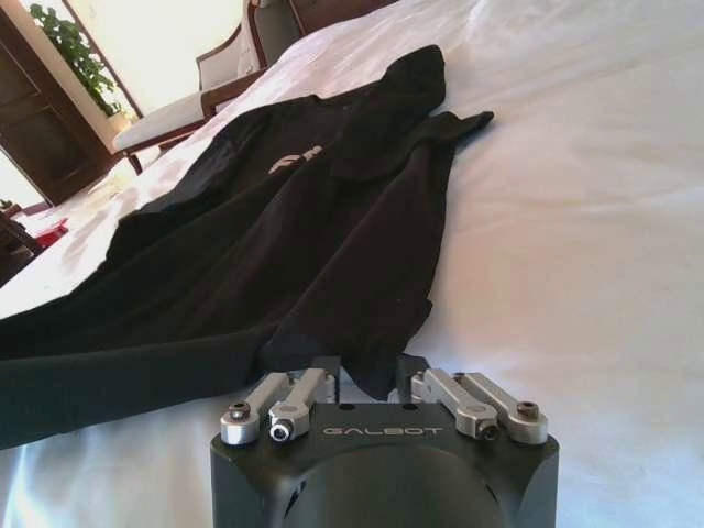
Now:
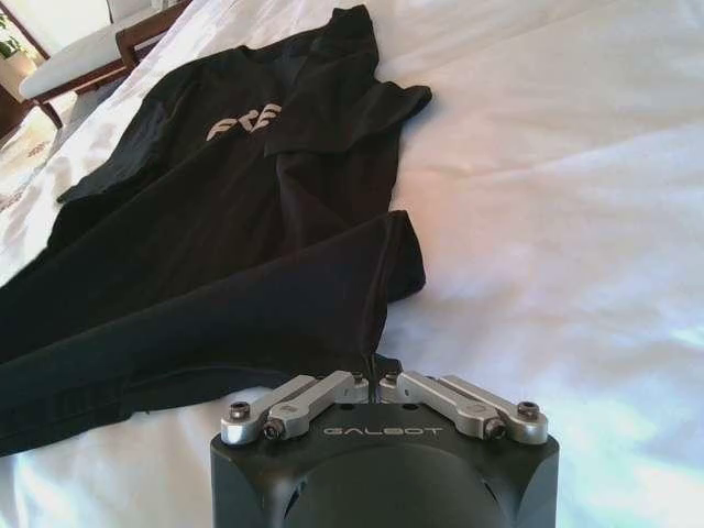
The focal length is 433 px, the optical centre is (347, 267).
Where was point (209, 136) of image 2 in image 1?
[271, 170]
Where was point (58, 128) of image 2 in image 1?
[138, 174]
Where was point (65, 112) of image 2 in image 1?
[147, 164]
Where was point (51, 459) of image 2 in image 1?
[50, 478]
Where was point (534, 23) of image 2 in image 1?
[621, 67]
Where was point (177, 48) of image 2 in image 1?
[253, 101]
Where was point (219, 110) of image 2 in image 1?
[284, 147]
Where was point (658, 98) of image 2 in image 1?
out of view
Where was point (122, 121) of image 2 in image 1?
[192, 157]
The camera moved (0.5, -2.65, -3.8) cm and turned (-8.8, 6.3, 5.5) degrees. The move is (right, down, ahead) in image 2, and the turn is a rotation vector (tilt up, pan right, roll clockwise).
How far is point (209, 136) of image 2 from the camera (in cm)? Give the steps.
In image 1: (271, 170)
Lens distortion: small
Corrected for the turn = (271, 170) rotated by (8.8, -6.3, -5.5) degrees = (203, 104)
Parallax in y = 104 - 136 = -32 px
Pixels from centre = 104 - 267 = -163 px
Depth = (focal length * move down - pixels from centre * move ahead) / parallax = (433 * (-2.65) - (-163) * (-3.8)) / (-32) = (-1147.45 - 619.4) / (-32) = -1766.85 / (-32) = 55.2 cm
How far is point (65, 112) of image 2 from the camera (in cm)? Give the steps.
In image 1: (147, 164)
Lens distortion: small
Corrected for the turn = (147, 164) rotated by (8.8, -6.3, -5.5) degrees = (60, 106)
Parallax in y = 106 - 112 = -6 px, too small to triangulate
Depth by eye ~ 368.7 cm
